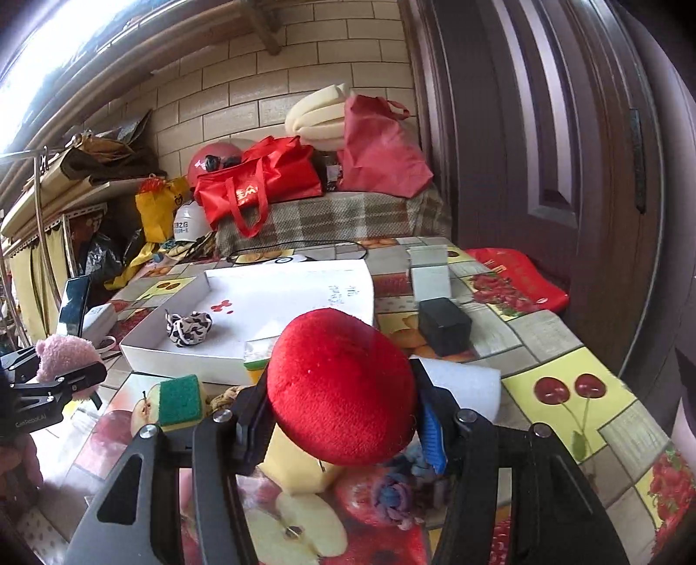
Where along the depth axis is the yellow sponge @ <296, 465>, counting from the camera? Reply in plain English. From where the picture was taken, the yellow sponge @ <296, 465> is about 0.138 m away.
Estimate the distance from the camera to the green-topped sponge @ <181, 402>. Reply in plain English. From the viewpoint of this photo, the green-topped sponge @ <181, 402> is 0.183 m away.
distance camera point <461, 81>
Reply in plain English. From the lens, point <461, 81> is about 0.556 m away.
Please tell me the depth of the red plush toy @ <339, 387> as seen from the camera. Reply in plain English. Along the camera's viewing axis, the red plush toy @ <339, 387> is 0.081 m out.
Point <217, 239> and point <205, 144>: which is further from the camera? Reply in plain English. Of the two, point <217, 239> and point <205, 144>, the farther is point <205, 144>.
